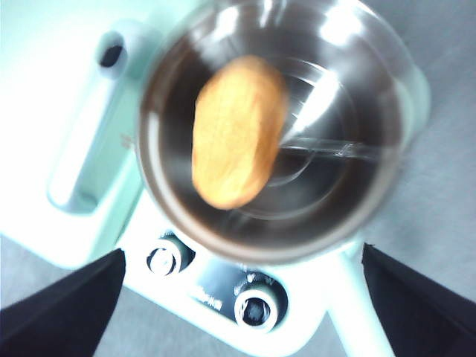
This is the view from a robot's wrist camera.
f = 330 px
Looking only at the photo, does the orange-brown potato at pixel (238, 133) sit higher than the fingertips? yes
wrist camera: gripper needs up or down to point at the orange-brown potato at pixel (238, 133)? up
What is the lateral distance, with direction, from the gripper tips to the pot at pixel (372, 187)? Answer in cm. right: 7.0
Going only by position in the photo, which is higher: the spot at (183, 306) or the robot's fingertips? the robot's fingertips
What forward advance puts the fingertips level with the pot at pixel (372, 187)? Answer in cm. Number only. 6.7
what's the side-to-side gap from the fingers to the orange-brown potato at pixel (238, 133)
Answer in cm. left: 0.4
